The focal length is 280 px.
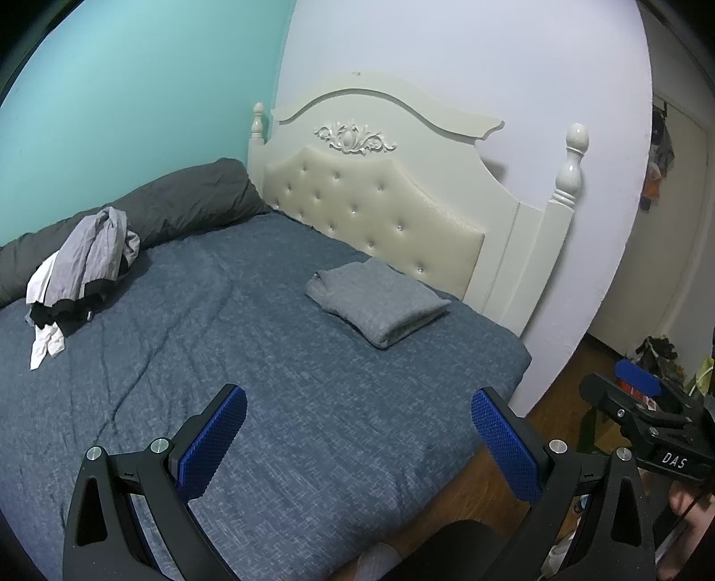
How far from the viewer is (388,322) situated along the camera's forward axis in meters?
0.547

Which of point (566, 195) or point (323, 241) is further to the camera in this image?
point (323, 241)

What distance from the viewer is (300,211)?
3.536ft

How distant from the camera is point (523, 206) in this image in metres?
0.542

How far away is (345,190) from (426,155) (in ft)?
1.046

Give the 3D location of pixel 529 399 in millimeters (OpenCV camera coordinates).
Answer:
(571, 304, 762)

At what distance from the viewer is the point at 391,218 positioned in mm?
803

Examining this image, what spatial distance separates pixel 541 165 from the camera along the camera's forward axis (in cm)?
52.9

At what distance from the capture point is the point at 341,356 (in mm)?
546

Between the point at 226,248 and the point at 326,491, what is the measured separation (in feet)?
2.827

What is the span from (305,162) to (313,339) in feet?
2.444

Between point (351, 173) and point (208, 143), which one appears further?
point (208, 143)

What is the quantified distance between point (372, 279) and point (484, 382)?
36.8cm

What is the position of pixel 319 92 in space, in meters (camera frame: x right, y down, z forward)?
(-0.142, -0.787, 0.776)

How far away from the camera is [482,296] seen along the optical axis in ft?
2.312

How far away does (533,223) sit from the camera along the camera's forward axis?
539mm

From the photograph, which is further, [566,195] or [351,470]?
[566,195]

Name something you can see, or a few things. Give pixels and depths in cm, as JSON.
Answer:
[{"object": "blue bedspread", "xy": [268, 380], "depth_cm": 48.7}, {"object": "folded grey garment", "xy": [378, 302], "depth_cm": 60.7}, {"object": "dark rolled duvet", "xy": [179, 201], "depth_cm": 85.9}, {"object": "cream tufted headboard", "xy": [380, 210], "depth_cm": 81.8}]
